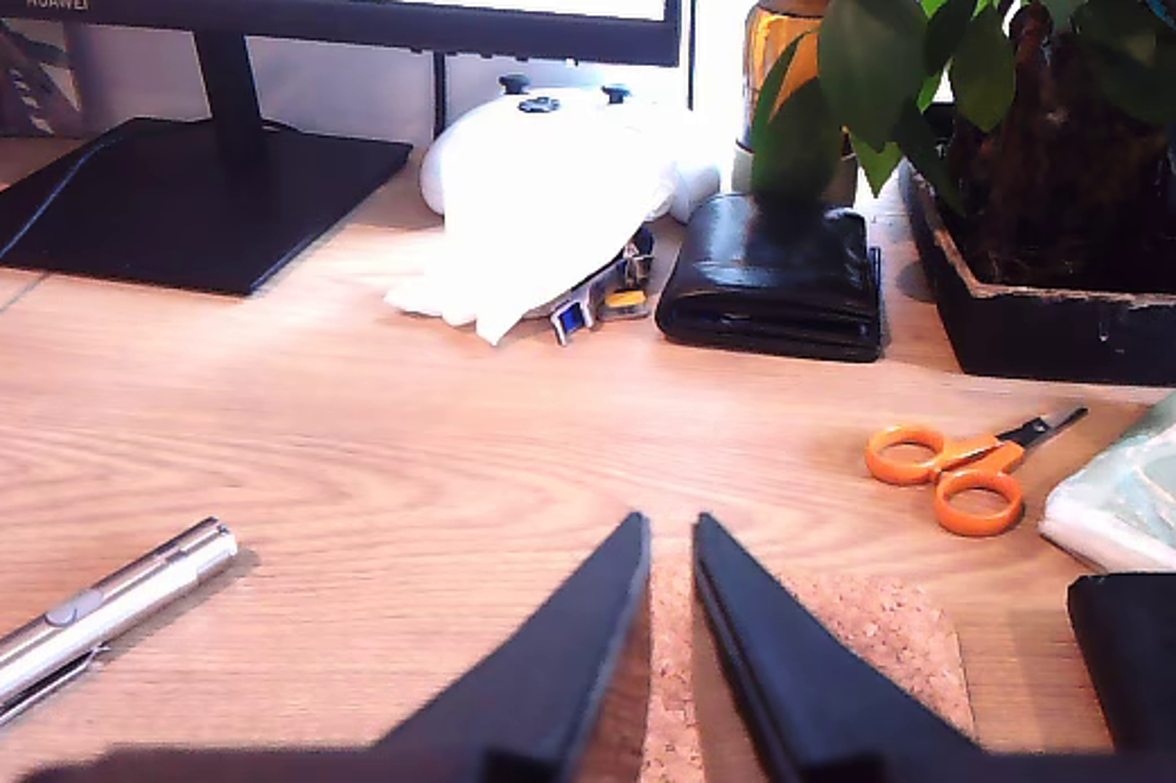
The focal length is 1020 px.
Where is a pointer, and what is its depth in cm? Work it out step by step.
Position in the image: (75, 628)
Opposite edges: (48, 615), (85, 671)
Apparent size = sqrt((85 - 48)**2 + (671 - 615)**2) = 67 px
Actual size ~ 1.9 cm
Distance = focal length * actual size / apparent size = 1020 * 1.9 / 67 = 28.9 cm
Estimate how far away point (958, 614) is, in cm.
30.3
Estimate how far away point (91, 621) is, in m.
0.283
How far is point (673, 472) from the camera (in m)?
0.362
